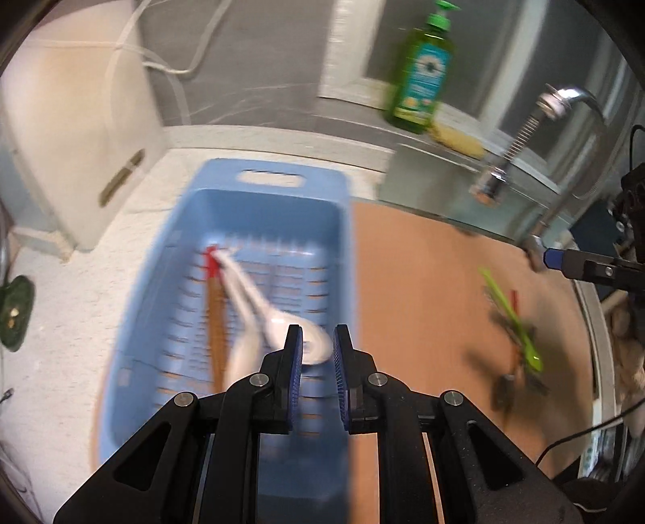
The distance from the camera to point (389, 210) is 34.1 cm.
Of point (276, 308) and point (169, 90), the more remote from the camera is point (169, 90).
The camera sees point (152, 346) at a depth of 17.5 cm.
Seen from the camera, point (301, 466) lies at a depth of 16.3 cm.
Relative to the camera, point (290, 91) sits at a depth of 33.2 cm.
